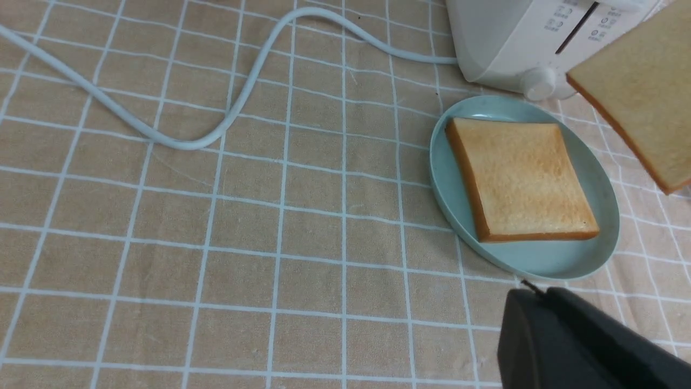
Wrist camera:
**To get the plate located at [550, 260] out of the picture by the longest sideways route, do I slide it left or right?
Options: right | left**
left

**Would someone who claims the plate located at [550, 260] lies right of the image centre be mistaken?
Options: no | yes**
no

